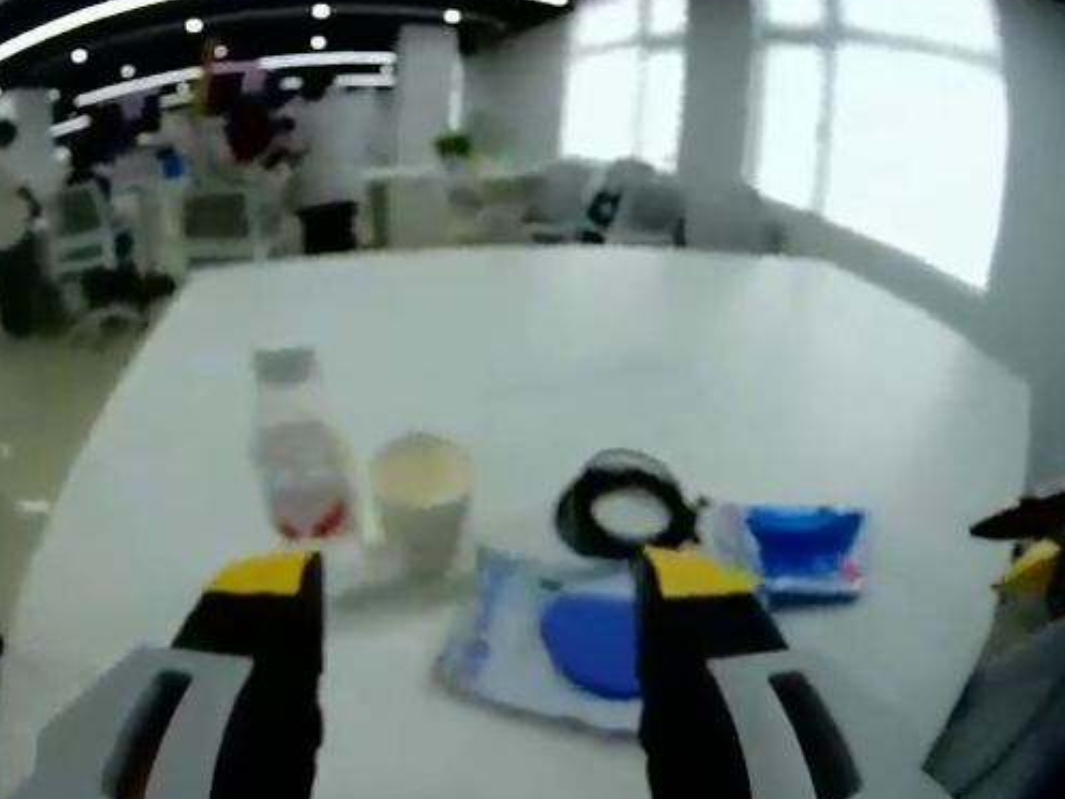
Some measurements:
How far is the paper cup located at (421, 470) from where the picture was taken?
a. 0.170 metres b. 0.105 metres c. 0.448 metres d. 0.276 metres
d
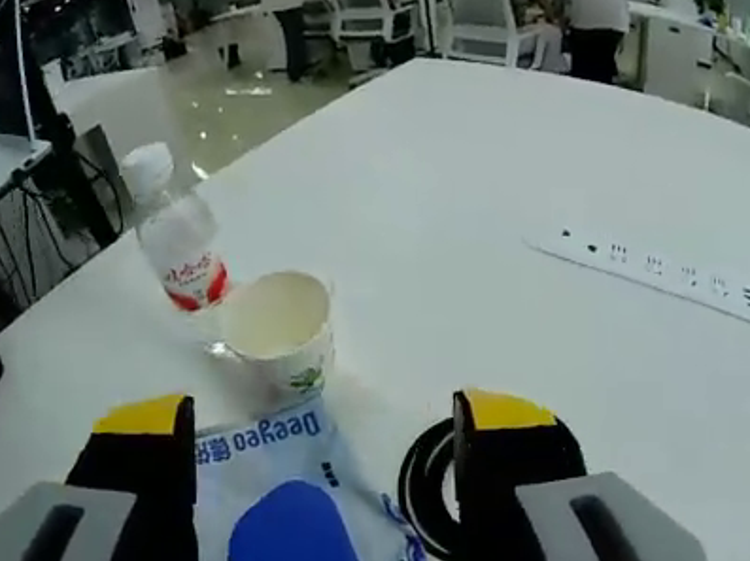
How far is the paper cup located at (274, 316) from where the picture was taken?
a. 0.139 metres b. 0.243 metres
b
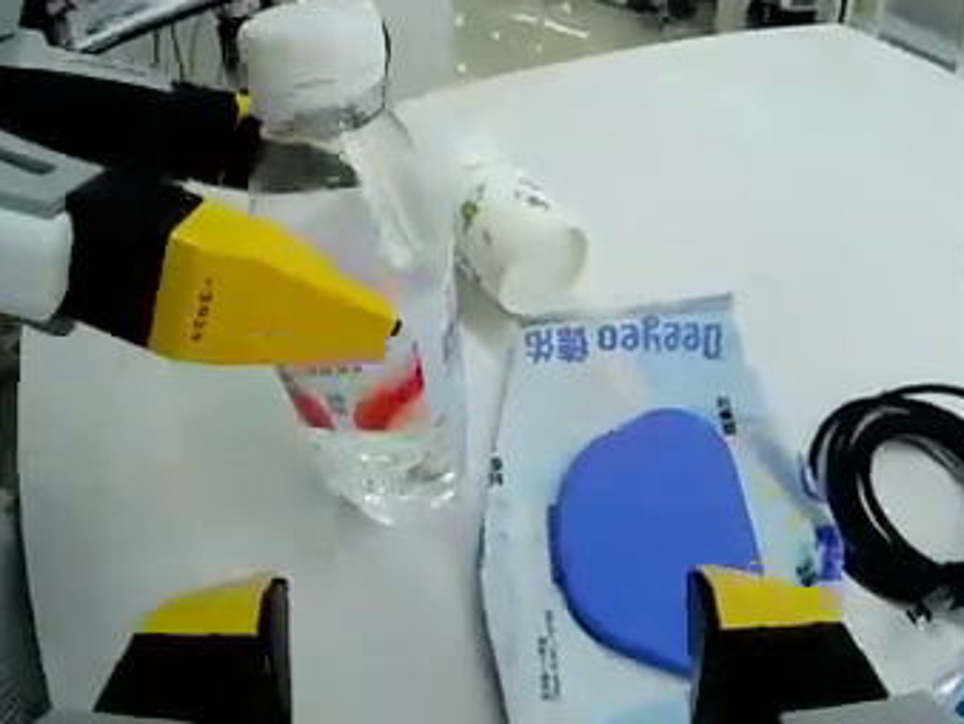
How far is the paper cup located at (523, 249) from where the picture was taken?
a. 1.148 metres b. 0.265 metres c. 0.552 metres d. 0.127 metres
b
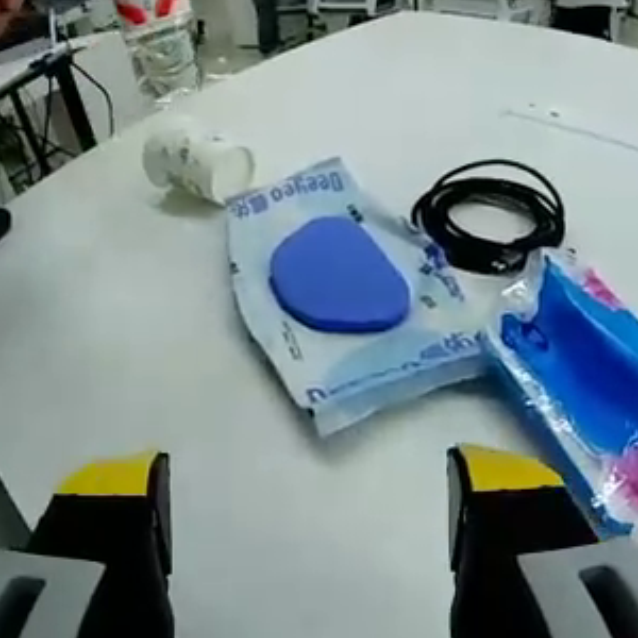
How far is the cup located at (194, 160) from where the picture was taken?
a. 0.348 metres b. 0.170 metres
a
